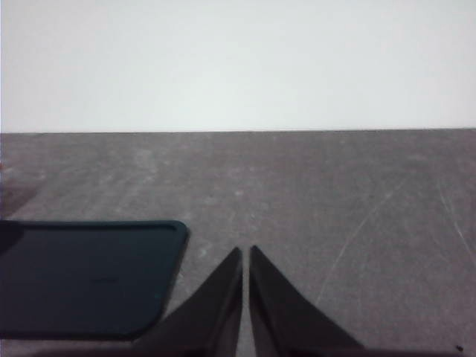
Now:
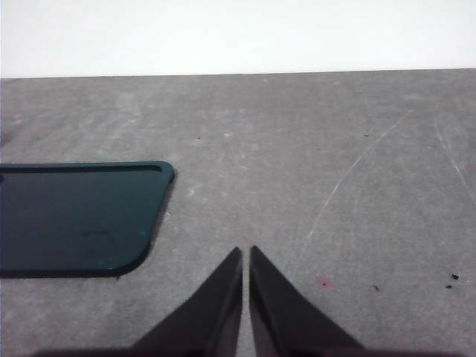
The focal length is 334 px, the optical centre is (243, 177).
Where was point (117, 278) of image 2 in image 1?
[131, 342]
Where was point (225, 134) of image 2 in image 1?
[236, 193]
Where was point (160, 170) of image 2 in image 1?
[174, 229]
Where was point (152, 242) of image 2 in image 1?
[165, 306]
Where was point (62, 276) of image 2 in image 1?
[80, 338]
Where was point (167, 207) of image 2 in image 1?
[180, 269]
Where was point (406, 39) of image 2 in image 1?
[407, 101]
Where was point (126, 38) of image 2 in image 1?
[146, 99]
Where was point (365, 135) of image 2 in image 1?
[370, 196]
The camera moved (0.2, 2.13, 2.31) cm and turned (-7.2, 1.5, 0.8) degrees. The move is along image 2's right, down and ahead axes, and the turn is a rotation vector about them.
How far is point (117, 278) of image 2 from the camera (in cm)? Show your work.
Same point in image 1: (131, 342)
Lens distortion: small
With the camera's turn undone = (131, 342) rotated by (7.2, -1.5, -0.8) degrees = (129, 295)
Shift in y = 295 - 278 = 17 px
Pixels from centre = 295 - 177 = 118 px
Depth = (focal length · move down - pixels from centre · move ahead) / shift = (334 · 2.13 - 118 · 2.31) / 17 = (711.42 - 272.58) / 17 = 438.84 / 17 = 25.8 cm
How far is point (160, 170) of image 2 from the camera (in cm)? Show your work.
Same point in image 1: (174, 229)
Lens distortion: small
With the camera's turn undone = (174, 229) rotated by (7.2, -1.5, -0.8) degrees = (166, 188)
Shift in y = 188 - 170 = 18 px
Pixels from centre = 188 - 177 = 11 px
Depth = (focal length · move down - pixels from centre · move ahead) / shift = (334 · 2.13 - 11 · 2.31) / 18 = (711.42 - 25.41) / 18 = 686.01 / 18 = 38.1 cm
